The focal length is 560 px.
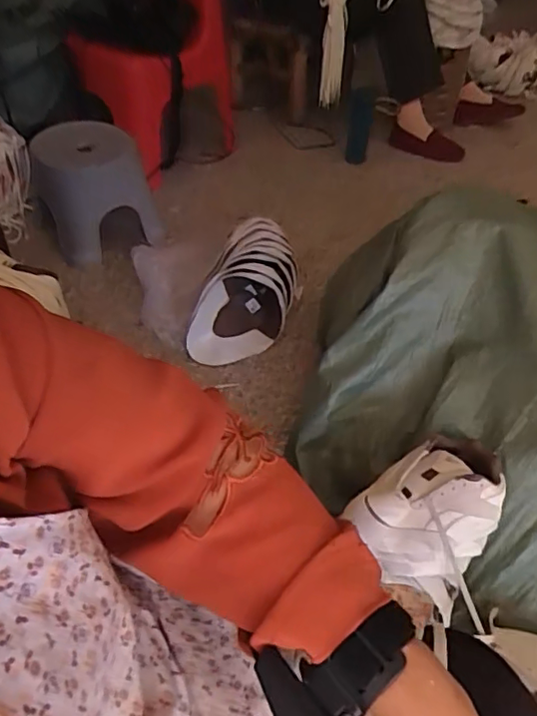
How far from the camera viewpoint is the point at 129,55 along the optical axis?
135.3cm

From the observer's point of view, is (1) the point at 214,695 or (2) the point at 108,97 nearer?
(1) the point at 214,695

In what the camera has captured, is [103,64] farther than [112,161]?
Yes

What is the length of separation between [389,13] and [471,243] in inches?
30.84

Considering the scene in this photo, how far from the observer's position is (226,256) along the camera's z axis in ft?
3.79

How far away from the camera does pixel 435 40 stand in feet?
4.68

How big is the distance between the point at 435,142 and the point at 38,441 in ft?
5.25

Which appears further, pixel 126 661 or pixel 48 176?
pixel 48 176

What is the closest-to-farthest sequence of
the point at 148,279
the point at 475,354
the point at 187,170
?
1. the point at 475,354
2. the point at 148,279
3. the point at 187,170

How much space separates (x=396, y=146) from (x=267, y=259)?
771 mm

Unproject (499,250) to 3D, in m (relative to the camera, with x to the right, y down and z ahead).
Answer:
(0.349, -0.162, 0.849)

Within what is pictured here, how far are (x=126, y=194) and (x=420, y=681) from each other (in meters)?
1.22

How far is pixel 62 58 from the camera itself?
146.0 centimetres

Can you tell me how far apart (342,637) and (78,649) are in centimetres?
12.6

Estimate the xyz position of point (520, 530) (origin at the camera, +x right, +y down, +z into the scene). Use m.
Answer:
(0.338, 0.231, 0.753)

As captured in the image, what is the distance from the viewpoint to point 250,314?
3.778ft

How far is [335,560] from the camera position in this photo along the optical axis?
0.30 m

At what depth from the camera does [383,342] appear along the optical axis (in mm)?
866

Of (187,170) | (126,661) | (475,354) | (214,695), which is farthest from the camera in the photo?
(187,170)

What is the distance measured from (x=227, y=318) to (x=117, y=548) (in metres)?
0.82

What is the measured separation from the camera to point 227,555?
32.0 centimetres

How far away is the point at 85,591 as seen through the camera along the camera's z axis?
0.893 feet

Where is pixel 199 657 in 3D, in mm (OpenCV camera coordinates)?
(-45, 195, 365)
